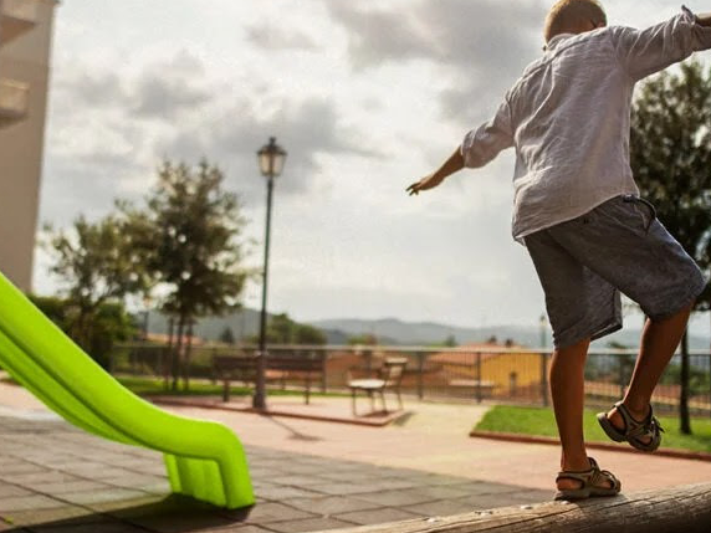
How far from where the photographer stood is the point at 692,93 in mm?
10836

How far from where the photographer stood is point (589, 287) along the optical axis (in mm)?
2531

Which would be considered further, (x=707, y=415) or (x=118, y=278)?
(x=118, y=278)

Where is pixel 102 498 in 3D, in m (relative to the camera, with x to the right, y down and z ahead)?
(-1.73, 1.60, 5.31)

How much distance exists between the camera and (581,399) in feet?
8.02

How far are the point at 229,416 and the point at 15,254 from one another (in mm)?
22594

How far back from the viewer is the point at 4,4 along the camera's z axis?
30.4 metres

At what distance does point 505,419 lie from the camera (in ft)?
39.0

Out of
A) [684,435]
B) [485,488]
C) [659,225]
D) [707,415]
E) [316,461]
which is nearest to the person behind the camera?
[659,225]

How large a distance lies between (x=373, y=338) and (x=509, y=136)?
128ft

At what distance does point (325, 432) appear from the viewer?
35.4ft

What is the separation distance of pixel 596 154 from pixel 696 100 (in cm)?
953

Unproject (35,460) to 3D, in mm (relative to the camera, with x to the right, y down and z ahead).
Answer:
(-2906, 1769, 7075)

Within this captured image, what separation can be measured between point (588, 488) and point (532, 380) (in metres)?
13.5

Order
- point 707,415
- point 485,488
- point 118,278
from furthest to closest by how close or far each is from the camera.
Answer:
point 118,278
point 707,415
point 485,488

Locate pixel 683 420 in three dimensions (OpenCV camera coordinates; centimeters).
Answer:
(457, 215, 1041)

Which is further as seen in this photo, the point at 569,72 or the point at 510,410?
the point at 510,410

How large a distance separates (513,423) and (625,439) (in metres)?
9.12

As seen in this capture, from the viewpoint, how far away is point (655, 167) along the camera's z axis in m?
10.7

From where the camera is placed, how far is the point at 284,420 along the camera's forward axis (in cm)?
1264

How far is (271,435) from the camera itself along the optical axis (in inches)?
403

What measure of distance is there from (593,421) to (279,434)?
14.9ft

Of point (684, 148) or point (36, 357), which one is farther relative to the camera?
point (684, 148)
